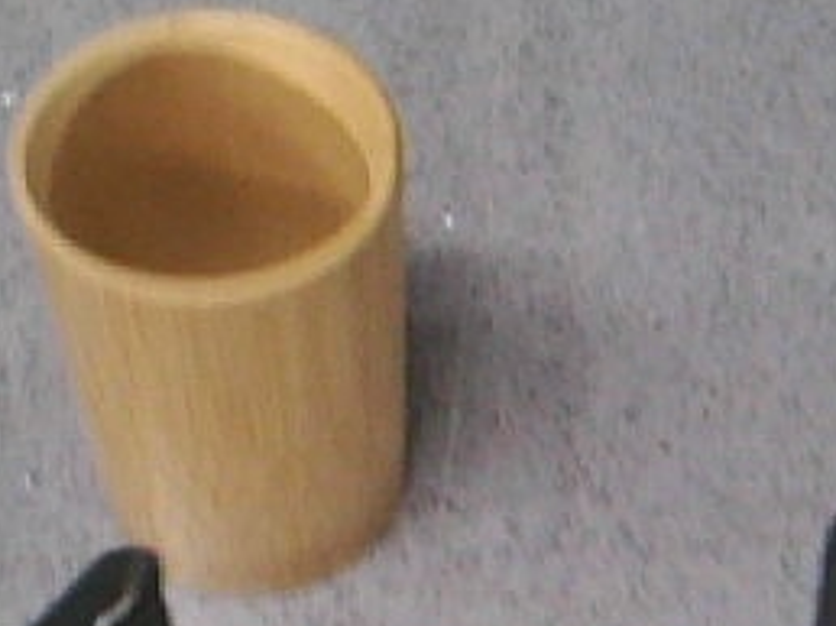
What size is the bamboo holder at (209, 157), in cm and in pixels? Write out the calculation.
Real size ≈ 14.2 cm
Edges: (207, 11), (207, 588)
Size in the image = 588 - 11 = 577 px
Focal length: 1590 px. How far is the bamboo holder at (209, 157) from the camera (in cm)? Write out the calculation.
Depth = focal length · real size / size in the image = 1590 · 14.2 / 577 = 39.1 cm
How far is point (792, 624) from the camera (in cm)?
40.3
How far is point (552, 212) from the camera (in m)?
0.49
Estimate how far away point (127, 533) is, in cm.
39.2
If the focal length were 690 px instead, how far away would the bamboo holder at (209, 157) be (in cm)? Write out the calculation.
Depth = focal length · real size / size in the image = 690 · 14.2 / 577 = 17.0 cm
